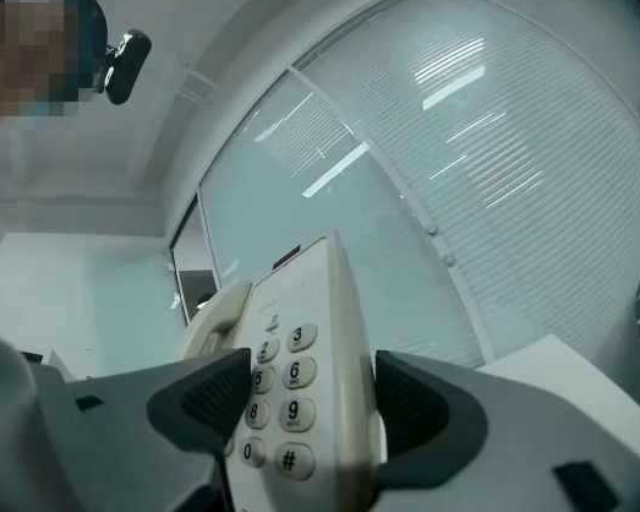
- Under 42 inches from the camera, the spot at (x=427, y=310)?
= yep
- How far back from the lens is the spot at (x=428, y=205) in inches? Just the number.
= 19.6
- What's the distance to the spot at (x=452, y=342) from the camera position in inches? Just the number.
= 17.8
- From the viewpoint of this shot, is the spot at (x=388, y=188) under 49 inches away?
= yep
